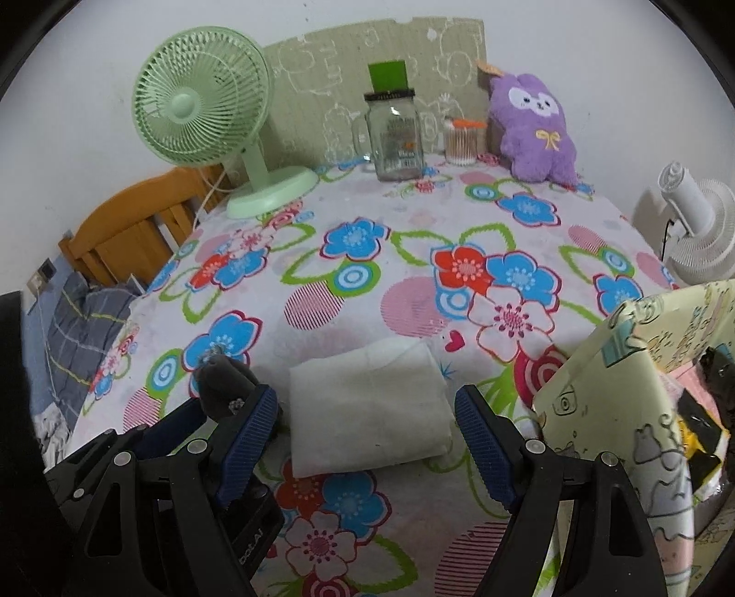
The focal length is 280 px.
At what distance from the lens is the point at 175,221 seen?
0.586m

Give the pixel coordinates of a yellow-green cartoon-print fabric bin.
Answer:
(621,366)

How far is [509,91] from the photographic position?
301 mm

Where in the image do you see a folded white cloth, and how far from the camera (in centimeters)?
(369, 407), 14.5 centimeters

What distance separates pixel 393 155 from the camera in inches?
14.03

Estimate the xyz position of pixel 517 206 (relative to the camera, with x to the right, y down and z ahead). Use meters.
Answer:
(0.190, -0.136, 0.298)

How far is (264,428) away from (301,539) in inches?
3.31

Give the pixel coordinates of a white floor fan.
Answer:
[693,219]

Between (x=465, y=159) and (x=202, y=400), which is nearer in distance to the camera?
(x=202, y=400)

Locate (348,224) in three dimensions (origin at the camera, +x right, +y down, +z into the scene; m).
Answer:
(-0.020, -0.107, 0.322)

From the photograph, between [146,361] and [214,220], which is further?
[214,220]

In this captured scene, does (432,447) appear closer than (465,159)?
Yes

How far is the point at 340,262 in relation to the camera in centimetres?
27.4

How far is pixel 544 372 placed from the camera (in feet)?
0.525

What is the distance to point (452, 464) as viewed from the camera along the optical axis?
0.137m

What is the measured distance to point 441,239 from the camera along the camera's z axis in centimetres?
27.3

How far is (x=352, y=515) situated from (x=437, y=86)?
0.585 metres

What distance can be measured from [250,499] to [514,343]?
18.3 centimetres

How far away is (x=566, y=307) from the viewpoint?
0.620 feet

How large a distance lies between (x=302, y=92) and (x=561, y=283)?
0.517 meters
